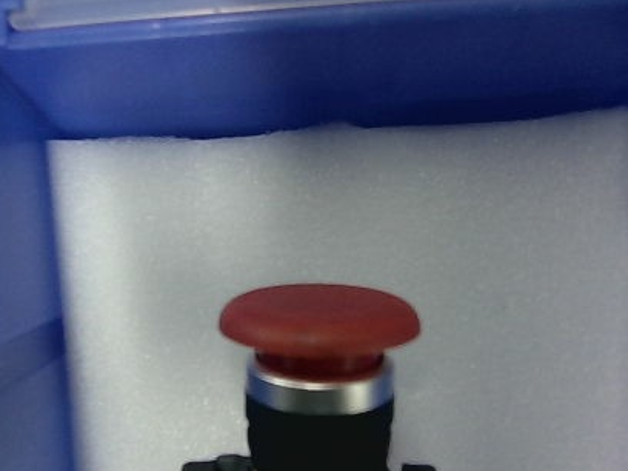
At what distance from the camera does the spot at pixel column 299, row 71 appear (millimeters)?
185 mm.

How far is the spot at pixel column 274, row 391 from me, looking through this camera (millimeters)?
131 mm.

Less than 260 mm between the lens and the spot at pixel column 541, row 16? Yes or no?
Yes.

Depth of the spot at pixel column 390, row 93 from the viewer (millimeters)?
197 mm.

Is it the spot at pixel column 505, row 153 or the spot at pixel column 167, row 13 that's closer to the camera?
The spot at pixel column 167, row 13.

